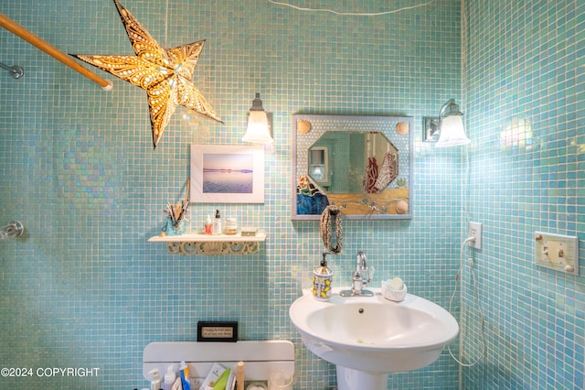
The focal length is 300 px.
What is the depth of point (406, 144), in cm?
138.7
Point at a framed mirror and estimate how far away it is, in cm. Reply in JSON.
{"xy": [352, 166], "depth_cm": 136.7}
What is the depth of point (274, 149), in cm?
136.8
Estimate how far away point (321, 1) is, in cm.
137.9
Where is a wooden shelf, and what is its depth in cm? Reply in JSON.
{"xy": [211, 243], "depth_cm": 132.0}
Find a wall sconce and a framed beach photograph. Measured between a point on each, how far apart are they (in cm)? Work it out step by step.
Wall sconce: pixel (259, 124), depth ≈ 123.6 cm
Framed beach photograph: pixel (227, 174), depth ≈ 135.2 cm
Difference in the image plane ≈ 25.5 cm
Depth difference = 135.2 − 123.6 = 11.6 cm
Total distance = √(difference in the image plane² + depth difference²) = √(25.5² + 11.6²) = 28.0 cm
